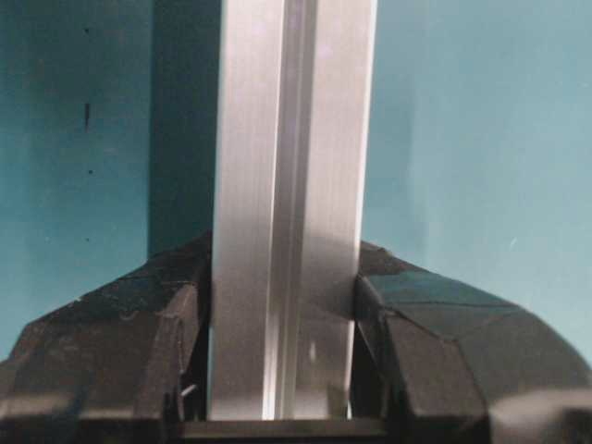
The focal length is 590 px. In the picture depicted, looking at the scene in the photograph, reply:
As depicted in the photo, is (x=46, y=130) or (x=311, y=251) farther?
(x=46, y=130)

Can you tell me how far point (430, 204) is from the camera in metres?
0.183

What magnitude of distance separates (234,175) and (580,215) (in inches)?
4.97

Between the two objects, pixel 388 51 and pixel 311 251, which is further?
pixel 388 51

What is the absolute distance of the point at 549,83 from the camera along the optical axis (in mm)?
182

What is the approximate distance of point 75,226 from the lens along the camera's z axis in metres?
0.168

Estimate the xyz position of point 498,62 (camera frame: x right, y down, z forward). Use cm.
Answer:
(6.5, -4.8, 18.0)

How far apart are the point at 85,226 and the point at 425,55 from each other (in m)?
0.112

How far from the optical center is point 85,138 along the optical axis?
0.165 meters

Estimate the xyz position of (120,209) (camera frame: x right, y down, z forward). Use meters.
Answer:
(-0.047, -0.002, 0.168)

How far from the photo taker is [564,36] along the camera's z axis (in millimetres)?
179

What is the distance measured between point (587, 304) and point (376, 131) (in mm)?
90

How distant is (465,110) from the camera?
181 millimetres

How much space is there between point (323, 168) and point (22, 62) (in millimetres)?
97

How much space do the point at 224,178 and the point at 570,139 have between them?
0.124m

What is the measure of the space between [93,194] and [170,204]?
0.071ft

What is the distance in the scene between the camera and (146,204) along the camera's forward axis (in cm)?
16.9

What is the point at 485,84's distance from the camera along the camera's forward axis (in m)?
0.180

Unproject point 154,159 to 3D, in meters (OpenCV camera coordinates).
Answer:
(-0.037, -0.017, 0.167)

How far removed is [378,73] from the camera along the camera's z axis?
17.3 cm
